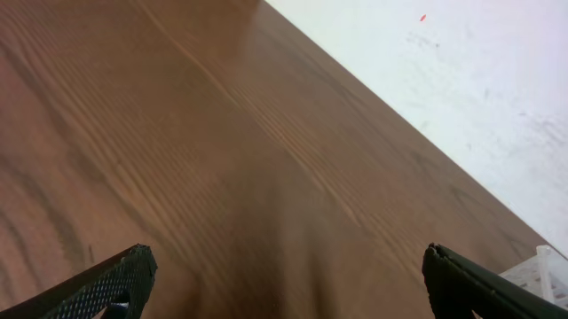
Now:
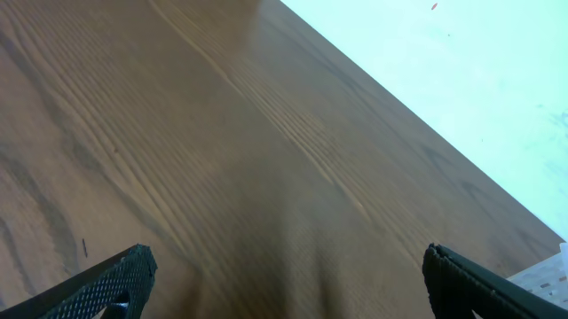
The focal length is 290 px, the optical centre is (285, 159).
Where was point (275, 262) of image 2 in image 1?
[269, 266]
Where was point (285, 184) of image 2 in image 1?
[278, 192]
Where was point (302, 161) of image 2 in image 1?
[295, 169]
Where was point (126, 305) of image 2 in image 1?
on the gripper
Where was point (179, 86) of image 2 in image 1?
[178, 98]
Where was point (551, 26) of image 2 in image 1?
[531, 39]
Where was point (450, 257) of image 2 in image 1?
on the gripper
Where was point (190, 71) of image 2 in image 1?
[188, 83]
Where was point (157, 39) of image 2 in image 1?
[156, 52]
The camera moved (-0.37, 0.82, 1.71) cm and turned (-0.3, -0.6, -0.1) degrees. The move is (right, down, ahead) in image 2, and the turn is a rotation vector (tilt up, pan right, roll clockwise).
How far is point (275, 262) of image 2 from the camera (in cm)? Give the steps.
Same point in image 1: (269, 266)
Lens distortion: small
With the camera's turn undone = (269, 266) rotated by (0.3, 0.6, 0.1) degrees = (272, 264)
Disparity in x = 272 - 275 = -3 px, too small to triangulate
Depth by eye ≈ 24.5 cm
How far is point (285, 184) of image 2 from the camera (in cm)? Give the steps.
Same point in image 1: (278, 192)
Lens distortion: small
With the camera's turn undone = (278, 192) rotated by (0.3, 0.6, 0.1) degrees = (281, 190)
Disparity in y = 190 - 184 = 6 px, too small to triangulate
Depth by eye ≈ 30.8 cm
